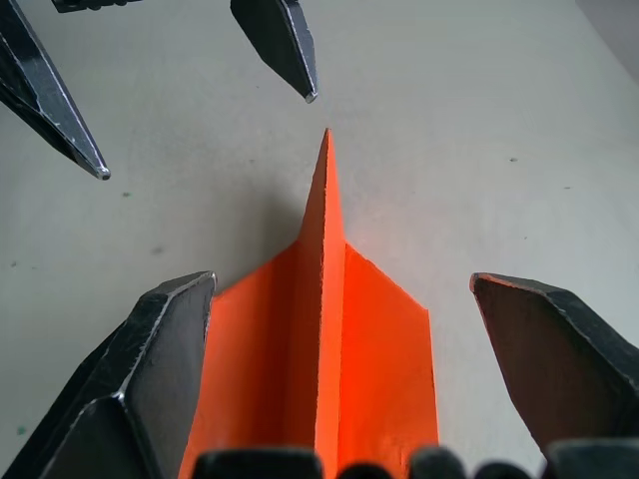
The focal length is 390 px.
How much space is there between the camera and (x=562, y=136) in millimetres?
217

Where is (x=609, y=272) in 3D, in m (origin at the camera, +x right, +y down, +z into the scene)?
(0.134, 0.016, 0.181)

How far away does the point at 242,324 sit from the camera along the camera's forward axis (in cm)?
15.2

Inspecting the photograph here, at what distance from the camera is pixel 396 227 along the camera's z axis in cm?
18.9

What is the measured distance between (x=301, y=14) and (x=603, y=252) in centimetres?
17.3

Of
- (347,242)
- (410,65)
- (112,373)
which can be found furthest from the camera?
(410,65)

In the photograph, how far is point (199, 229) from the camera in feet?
0.607

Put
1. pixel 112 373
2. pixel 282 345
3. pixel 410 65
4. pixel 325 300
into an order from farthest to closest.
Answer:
pixel 410 65
pixel 282 345
pixel 325 300
pixel 112 373

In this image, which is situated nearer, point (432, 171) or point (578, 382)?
point (578, 382)

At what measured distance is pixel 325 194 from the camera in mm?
142

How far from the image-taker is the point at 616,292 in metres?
0.177

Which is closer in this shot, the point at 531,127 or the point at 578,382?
the point at 578,382

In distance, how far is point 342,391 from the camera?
0.149 metres

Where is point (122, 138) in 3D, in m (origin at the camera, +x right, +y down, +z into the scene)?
(-0.106, -0.053, 0.207)

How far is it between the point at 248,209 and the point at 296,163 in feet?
0.117

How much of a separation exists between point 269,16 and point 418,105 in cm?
11.1

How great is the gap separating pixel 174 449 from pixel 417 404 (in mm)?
102

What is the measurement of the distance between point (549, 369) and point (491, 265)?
115 millimetres

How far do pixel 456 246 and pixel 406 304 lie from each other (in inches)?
1.66

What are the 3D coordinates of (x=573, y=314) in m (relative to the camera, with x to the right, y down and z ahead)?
(0.045, 0.014, 0.070)

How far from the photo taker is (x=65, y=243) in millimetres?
179

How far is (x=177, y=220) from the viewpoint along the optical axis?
18.7 centimetres

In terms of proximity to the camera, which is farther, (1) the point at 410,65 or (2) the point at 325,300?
(1) the point at 410,65
